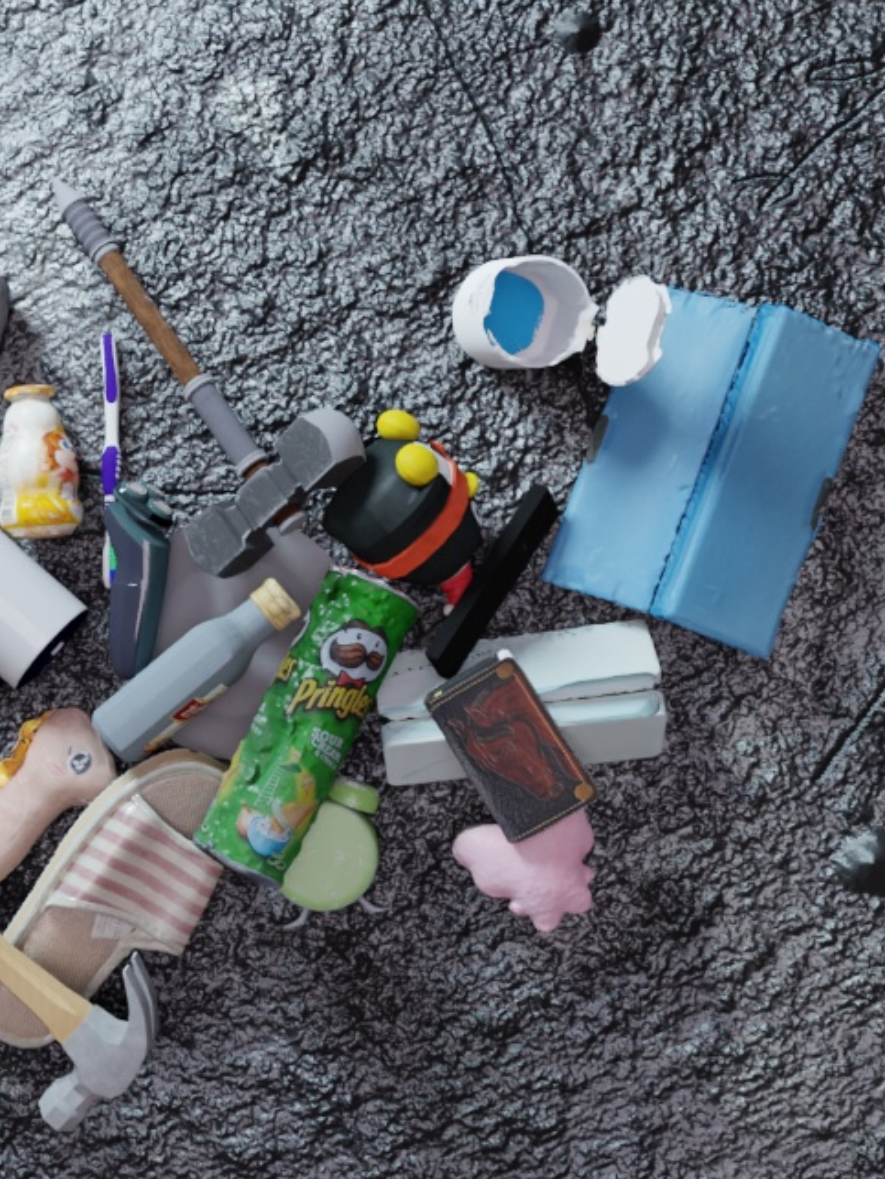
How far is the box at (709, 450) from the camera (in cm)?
116.4
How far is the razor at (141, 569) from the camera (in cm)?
120.8
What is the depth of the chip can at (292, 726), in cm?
116.6
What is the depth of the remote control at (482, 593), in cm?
117.9
